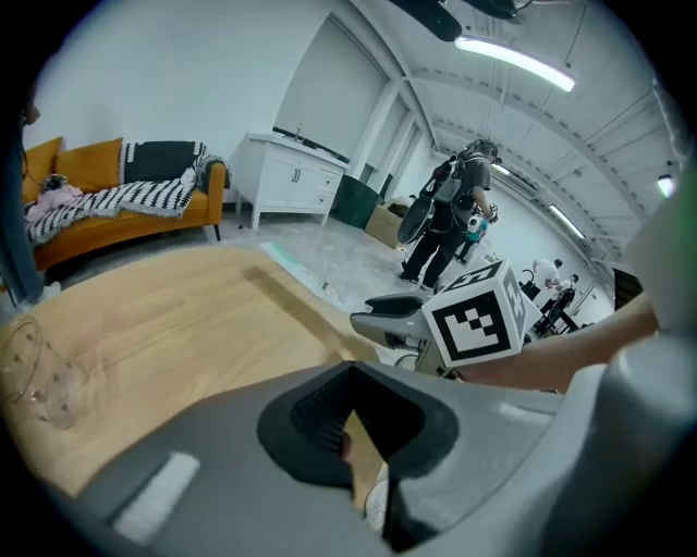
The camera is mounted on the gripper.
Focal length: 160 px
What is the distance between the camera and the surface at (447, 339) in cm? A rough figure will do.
12 centimeters
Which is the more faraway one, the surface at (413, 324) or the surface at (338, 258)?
The surface at (338, 258)
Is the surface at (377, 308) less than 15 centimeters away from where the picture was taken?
No
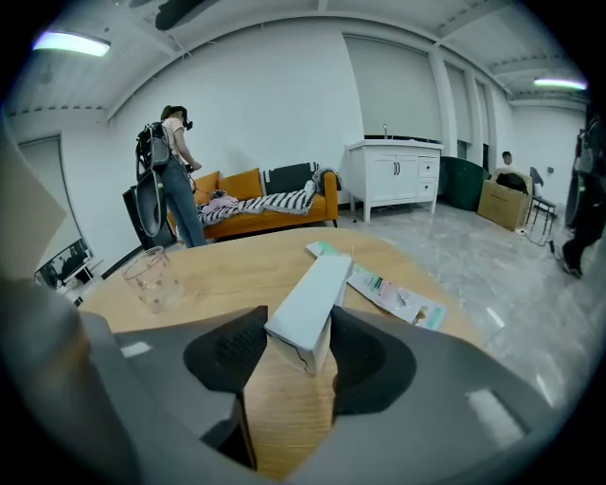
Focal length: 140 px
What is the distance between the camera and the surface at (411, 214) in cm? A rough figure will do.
142 centimeters
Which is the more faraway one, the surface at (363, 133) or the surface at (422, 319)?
The surface at (363, 133)
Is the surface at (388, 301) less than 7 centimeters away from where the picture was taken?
No
